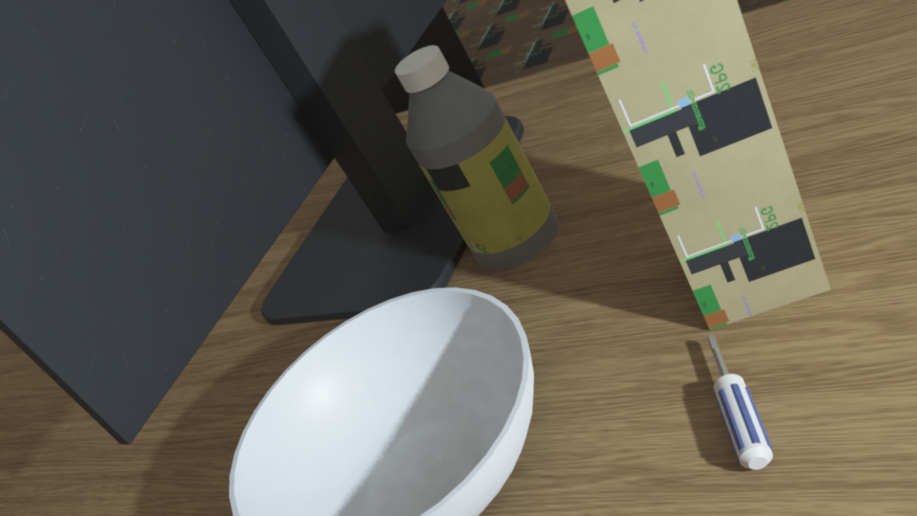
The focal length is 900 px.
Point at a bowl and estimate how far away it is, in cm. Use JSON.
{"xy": [392, 414], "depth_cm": 52.1}
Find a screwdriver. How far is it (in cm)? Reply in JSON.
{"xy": [740, 416], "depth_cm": 40.0}
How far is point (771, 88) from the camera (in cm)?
60.9
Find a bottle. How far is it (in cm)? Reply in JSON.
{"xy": [475, 163], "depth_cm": 54.6}
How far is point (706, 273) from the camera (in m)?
0.445
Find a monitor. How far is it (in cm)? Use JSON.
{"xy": [199, 179], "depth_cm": 54.5}
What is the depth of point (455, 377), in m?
0.512
